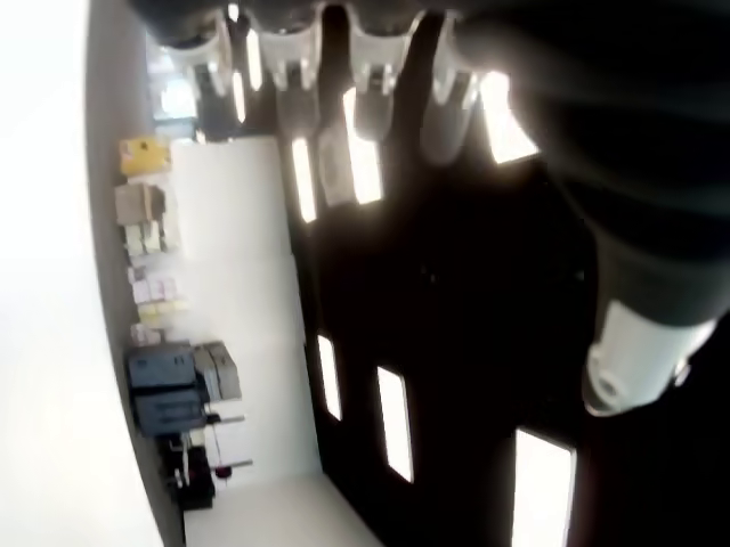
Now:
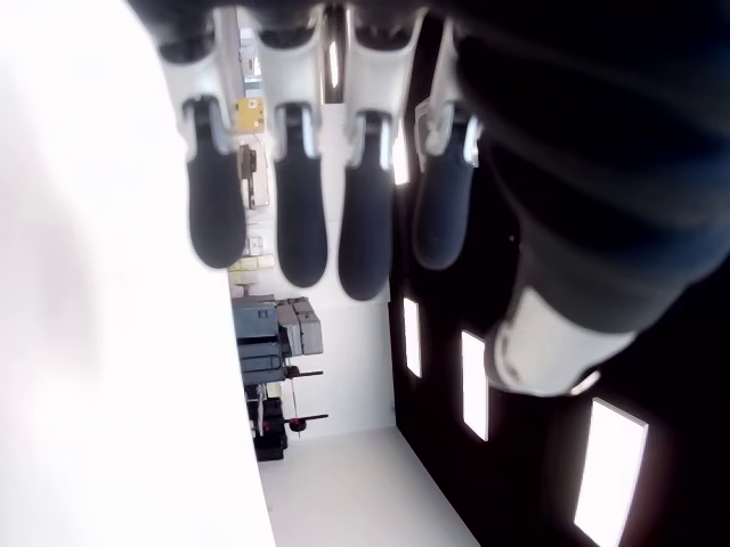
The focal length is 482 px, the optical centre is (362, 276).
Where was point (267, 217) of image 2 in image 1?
[181, 264]
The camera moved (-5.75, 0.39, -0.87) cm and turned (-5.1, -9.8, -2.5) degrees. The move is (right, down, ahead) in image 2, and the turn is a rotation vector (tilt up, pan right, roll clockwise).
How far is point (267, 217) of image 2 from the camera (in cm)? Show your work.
In image 1: (181, 264)
Lens distortion: too large to triangulate
Estimated depth ≈ 560.0 cm
